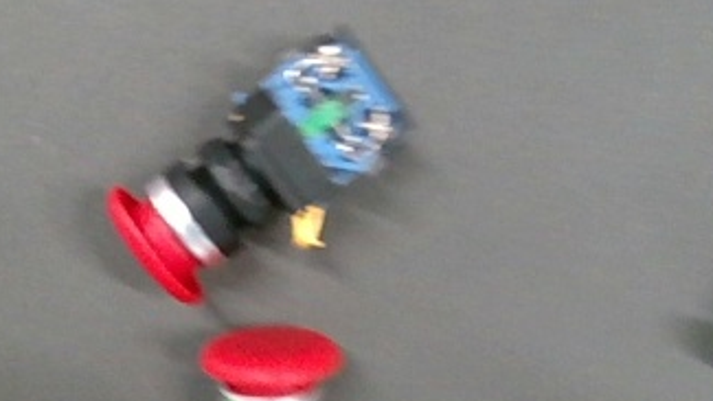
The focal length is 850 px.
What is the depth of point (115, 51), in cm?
24.0
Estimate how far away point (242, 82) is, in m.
0.240
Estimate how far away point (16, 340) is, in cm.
25.7
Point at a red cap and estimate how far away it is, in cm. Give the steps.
Pixel: (145, 233)
Edges: (110, 189), (201, 302)
Span in pixels = √((201 − 110)² + (302 − 189)²) = 145 px
Real span ≈ 3.8 cm
Distance from the camera = focal length × real span ÷ span in pixels = 850 × 3.8 ÷ 145 = 22.3 cm
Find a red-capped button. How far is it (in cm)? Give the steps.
Pixel: (257, 360)
Edges: (200, 361), (343, 361)
Span in pixels = 343 − 200 = 143 px
Real span ≈ 3.8 cm
Distance from the camera = focal length × real span ÷ span in pixels = 850 × 3.8 ÷ 143 = 22.6 cm
